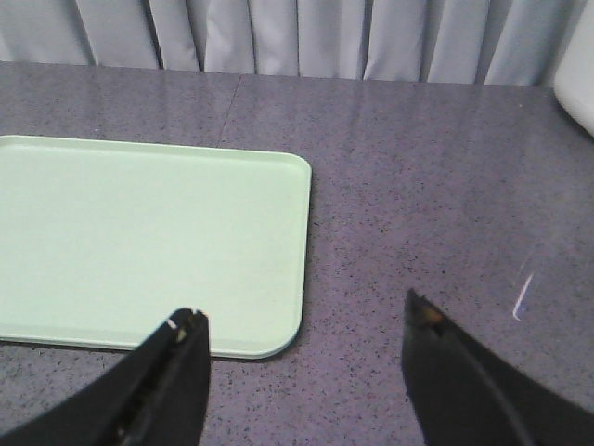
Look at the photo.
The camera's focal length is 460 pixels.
pixel 445,375 or pixel 586,91 farther away: pixel 586,91
distance pixel 293,297 to pixel 573,348 (centimeters): 21.5
pixel 562,21 distance from viewpoint (centimeters): 65.2
